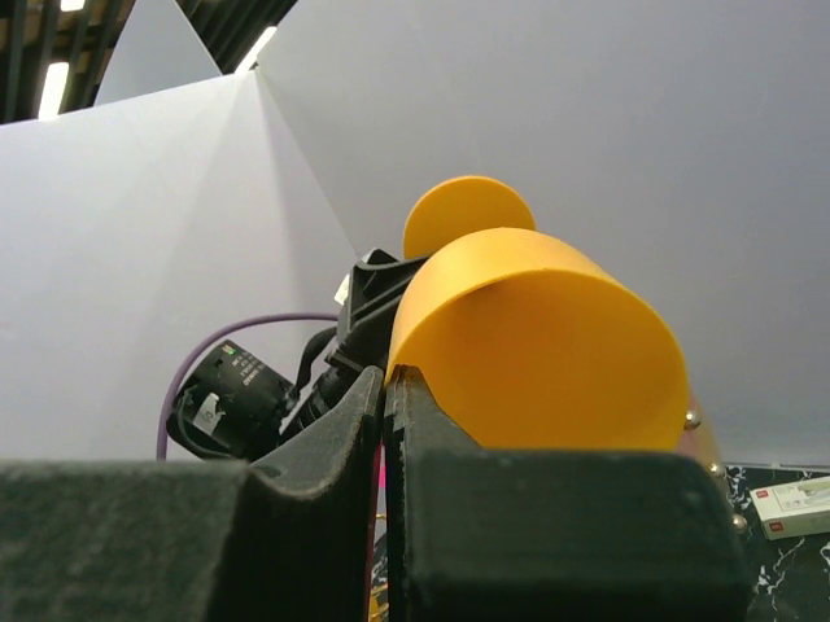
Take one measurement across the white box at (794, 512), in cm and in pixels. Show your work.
Actual size ≈ 5.9 cm
Endpoints: (789, 484), (798, 535)
Apparent size = √((798 − 789)² + (535 − 484)²) = 52 px
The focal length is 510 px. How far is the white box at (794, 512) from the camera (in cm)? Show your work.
Depth = focal length × actual size ÷ apparent size = 510 × 5.9 ÷ 52 = 57.9 cm
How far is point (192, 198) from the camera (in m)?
0.917
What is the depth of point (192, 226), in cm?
91.0
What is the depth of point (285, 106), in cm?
105.9
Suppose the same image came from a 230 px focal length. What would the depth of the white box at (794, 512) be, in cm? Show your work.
Depth = focal length × actual size ÷ apparent size = 230 × 5.9 ÷ 52 = 26.1 cm
